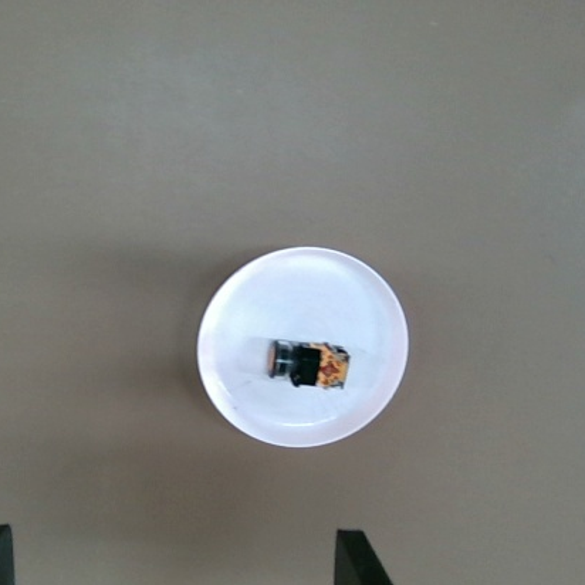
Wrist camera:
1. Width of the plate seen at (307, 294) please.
185 mm
